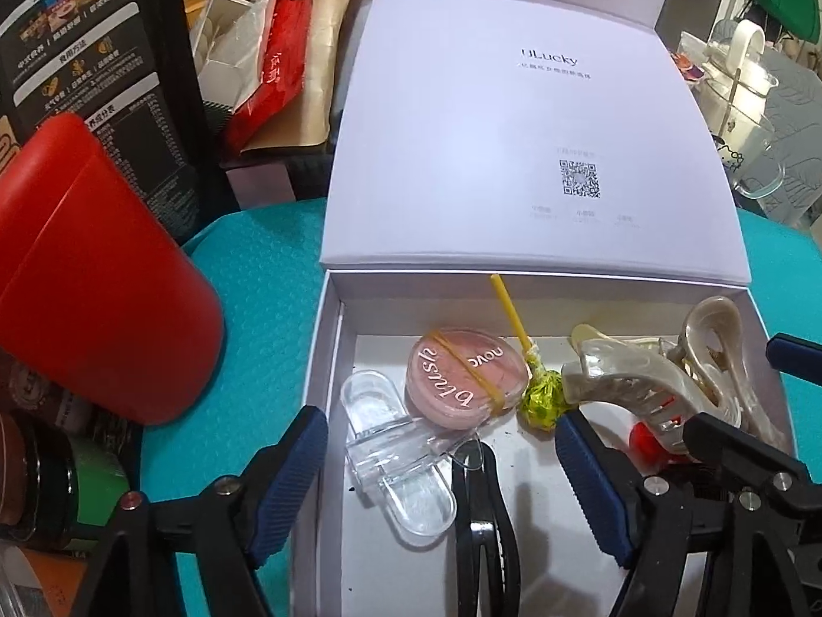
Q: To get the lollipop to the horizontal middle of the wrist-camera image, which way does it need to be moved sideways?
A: left
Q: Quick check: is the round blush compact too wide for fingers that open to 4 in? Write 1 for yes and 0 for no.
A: 0
